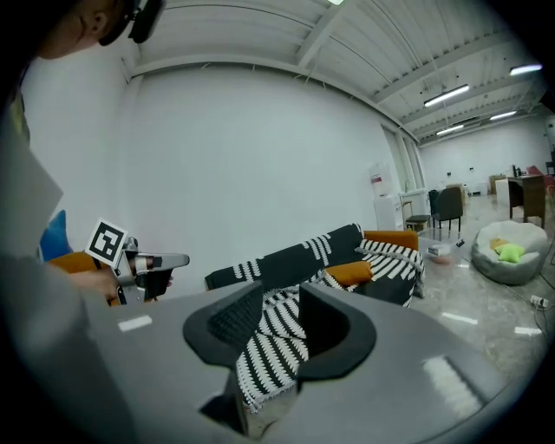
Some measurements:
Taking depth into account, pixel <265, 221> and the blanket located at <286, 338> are 78.8 centimetres apart.
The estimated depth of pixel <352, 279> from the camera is 73.8 centimetres.
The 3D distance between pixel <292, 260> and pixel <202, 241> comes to 70.2 centimetres.
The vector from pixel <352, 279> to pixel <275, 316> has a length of 53.1 centimetres.
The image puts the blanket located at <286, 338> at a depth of 48.7 centimetres.
